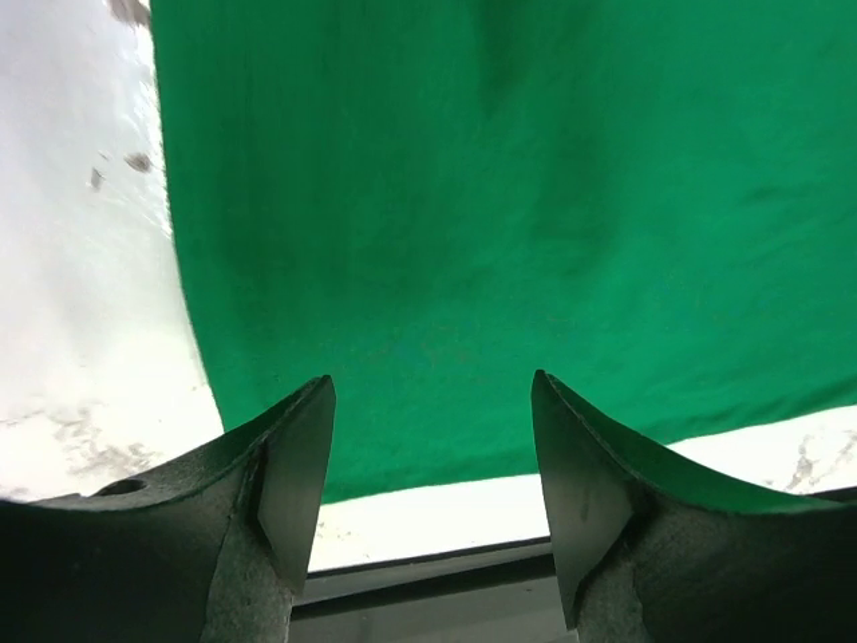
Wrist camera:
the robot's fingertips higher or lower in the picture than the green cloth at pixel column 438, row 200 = lower
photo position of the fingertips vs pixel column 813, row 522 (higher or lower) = higher
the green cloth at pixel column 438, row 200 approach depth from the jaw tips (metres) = 0.044
